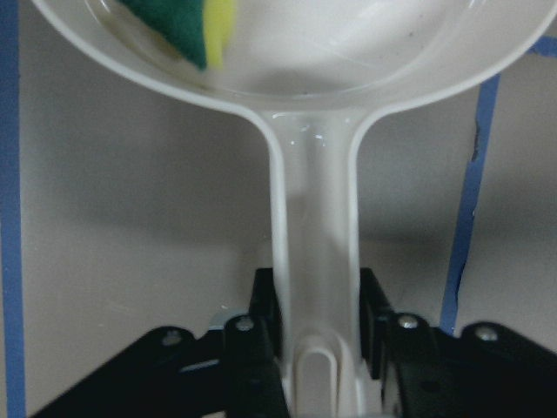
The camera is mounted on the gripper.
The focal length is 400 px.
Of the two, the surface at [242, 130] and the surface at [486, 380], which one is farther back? The surface at [242, 130]
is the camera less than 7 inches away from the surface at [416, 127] Nope
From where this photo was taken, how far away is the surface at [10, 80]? 7.8 inches
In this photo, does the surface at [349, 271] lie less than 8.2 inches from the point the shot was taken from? Yep
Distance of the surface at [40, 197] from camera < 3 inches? Nope
